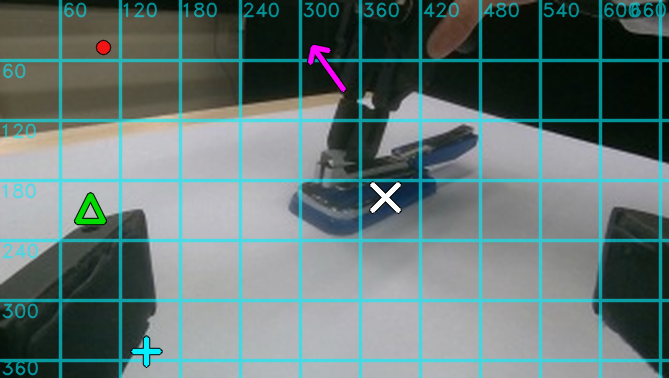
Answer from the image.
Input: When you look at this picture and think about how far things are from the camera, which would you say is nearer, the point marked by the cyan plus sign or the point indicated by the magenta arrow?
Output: The point marked by the cyan plus sign.
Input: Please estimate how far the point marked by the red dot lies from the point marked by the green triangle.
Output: About 1.414m.
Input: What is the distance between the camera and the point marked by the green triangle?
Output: About 0.305m.
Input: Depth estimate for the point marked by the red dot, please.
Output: About 1.499m.
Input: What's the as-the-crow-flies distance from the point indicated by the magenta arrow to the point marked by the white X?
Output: About 1.311m.
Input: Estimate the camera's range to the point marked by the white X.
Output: About 0.353m.
